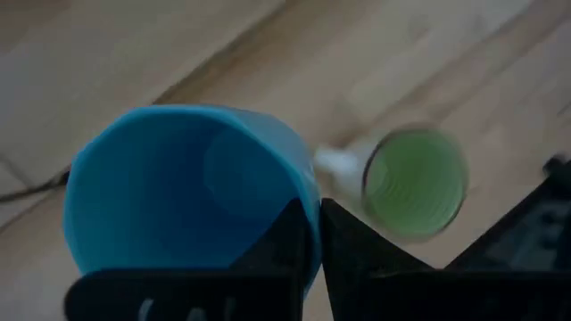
Prompt: If I'm looking through this camera, how far away is the bright blue mug at pixel 179,191? Answer in a sentence.
Response: Along the camera's viewing axis, the bright blue mug at pixel 179,191 is 14.6 centimeters out.

Prompt: How far from the camera would you say the surface at 523,166 is? Answer in a sentence.
Response: Measured from the camera, the surface at 523,166 is 36.2 centimeters away.

Prompt: So how far away from us is the surface at 339,112 in this picture? Answer in a sentence.
Response: The surface at 339,112 has a depth from the camera of 31.1 centimeters.

Prompt: Between the surface at 339,112 and the bright blue mug at pixel 179,191, what's the distance? Answer in a sentence.
Response: The direct distance between the surface at 339,112 and the bright blue mug at pixel 179,191 works out to 21.0 centimeters.

Prompt: Estimate depth: the surface at 549,276. Answer in a sentence.
Response: The camera's distance to the surface at 549,276 comes out to 3.5 centimeters.

Prompt: Identify the one closer to the camera: the surface at 257,76 or the surface at 531,247. Answer in a sentence.
Response: When the surface at 257,76 and the surface at 531,247 are compared by distance to the camera, the closer is the surface at 257,76.

Prompt: distance from camera to the surface at 422,192? Answer in a sentence.
Response: The range from the camera to the surface at 422,192 is 26.0 centimeters.

Prompt: What is the distance between the camera and the surface at 426,251? Answer in a sentence.
Response: From the lens, the surface at 426,251 is about 34.6 centimeters away.

